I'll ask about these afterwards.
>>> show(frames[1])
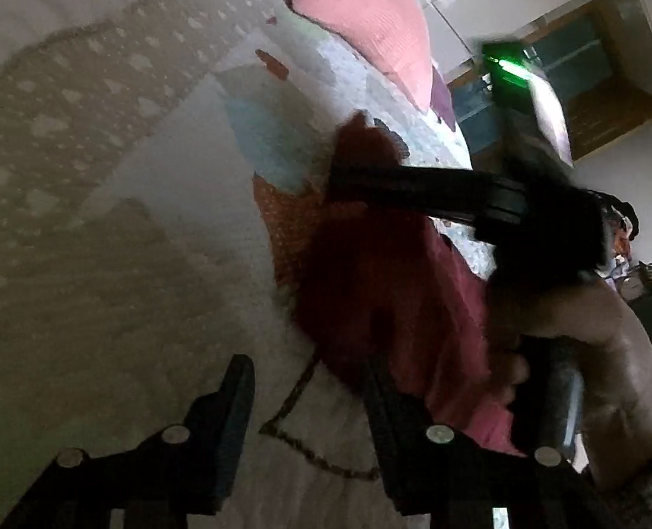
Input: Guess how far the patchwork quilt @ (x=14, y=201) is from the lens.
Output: 10.4 cm.
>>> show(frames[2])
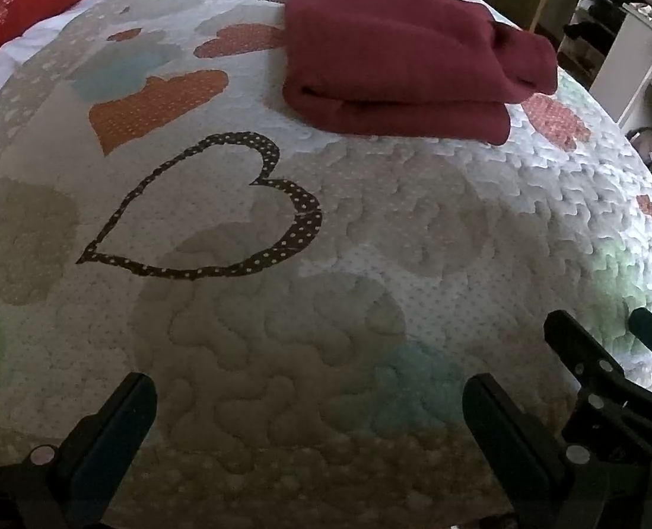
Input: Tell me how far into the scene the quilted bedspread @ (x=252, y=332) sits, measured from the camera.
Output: 15.3 cm.
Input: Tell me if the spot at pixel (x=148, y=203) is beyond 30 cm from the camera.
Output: No.
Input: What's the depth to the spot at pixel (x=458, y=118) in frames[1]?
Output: 300.6 cm.
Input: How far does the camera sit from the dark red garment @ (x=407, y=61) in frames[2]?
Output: 18.5 cm.
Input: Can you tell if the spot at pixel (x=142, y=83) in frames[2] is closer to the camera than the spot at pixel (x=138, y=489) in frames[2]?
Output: No.
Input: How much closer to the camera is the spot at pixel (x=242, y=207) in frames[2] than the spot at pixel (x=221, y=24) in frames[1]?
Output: 9.9 cm.
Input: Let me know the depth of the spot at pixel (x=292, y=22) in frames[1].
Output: 41.7 cm.
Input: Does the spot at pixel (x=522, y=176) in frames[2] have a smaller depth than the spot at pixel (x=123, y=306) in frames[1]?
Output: No.
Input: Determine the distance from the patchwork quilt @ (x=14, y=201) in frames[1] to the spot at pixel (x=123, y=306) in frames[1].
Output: 6.6 cm.
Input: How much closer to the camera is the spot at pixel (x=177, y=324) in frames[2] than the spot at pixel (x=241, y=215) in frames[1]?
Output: 5.6 cm.
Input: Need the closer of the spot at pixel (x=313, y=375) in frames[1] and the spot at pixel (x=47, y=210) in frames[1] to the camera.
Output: The spot at pixel (x=47, y=210) in frames[1].
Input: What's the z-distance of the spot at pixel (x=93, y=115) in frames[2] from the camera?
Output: 22.2 cm.
